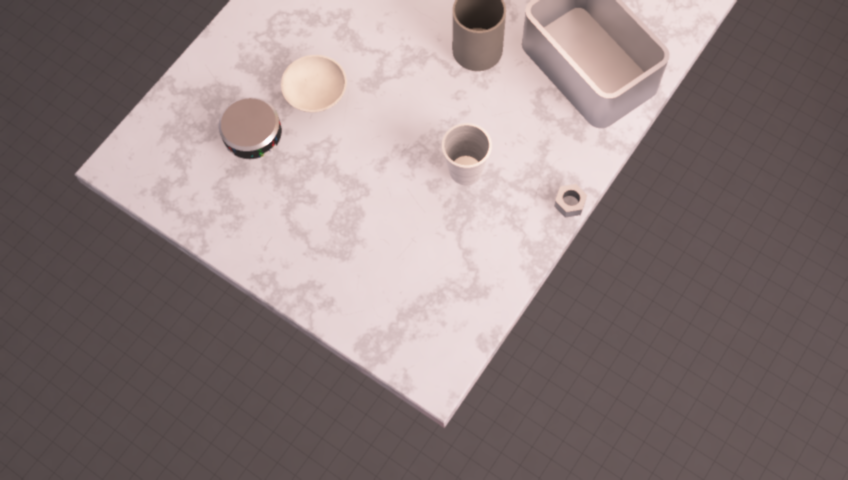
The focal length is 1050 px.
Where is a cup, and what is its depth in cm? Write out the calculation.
Location: (466, 151)
Endpoints: (467, 123), (467, 184)
Apparent span = 184 - 123 = 61 px
Real span ≈ 8.3 cm
Depth = focal length * real span / apparent span = 1050 * 8.3 / 61 = 142.9 cm
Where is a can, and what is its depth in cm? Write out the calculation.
Location: (250, 128)
Endpoints: (240, 99), (260, 157)
Apparent span = sqrt((260 - 240)^2 + (157 - 99)^2) = 61 px
Real span ≈ 9.0 cm
Depth = focal length * real span / apparent span = 1050 * 9.0 / 61 = 154.9 cm
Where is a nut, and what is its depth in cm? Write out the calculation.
Location: (575, 193)
Endpoints: (565, 217), (576, 184)
Apparent span = sqrt((576 - 565)^2 + (217 - 184)^2) = 35 px
Real span ≈ 4.9 cm
Depth = focal length * real span / apparent span = 1050 * 4.9 / 35 = 147.0 cm
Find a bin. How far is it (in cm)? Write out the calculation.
Location: (599, 52)
Endpoints: (553, 83), (632, 12)
Apparent span = sqrt((632 - 553)^2 + (83 - 12)^2) = 106 px
Real span ≈ 14.7 cm
Depth = focal length * real span / apparent span = 1050 * 14.7 / 106 = 145.6 cm
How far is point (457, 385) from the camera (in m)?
1.354
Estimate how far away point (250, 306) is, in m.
2.343
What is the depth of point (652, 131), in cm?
248.9
